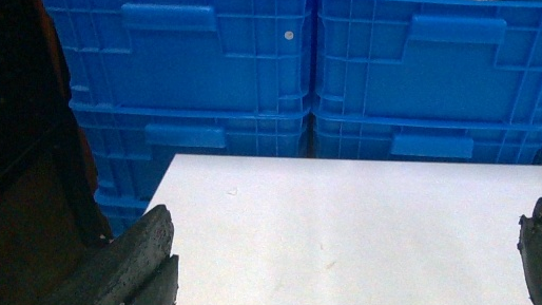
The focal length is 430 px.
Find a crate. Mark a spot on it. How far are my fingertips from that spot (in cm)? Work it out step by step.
Where the fingertips would meet: at (351, 220), depth ~ 10.0 cm
Crate: at (181, 24), depth ~ 47.1 cm
Ahead = object depth - fingertip depth = 47.1 - 10.0 = 37.1 cm
Right of the fingertips ~ -15.5 cm
Down from the fingertips ~ -13.2 cm
Distance = sqrt(ahead**2 + right**2 + down**2) = sqrt(37.1**2 + (-15.5)**2 + (-13.2)**2) = 42.3 cm
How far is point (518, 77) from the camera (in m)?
0.51
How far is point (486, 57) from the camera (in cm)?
49.9
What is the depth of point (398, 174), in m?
0.53
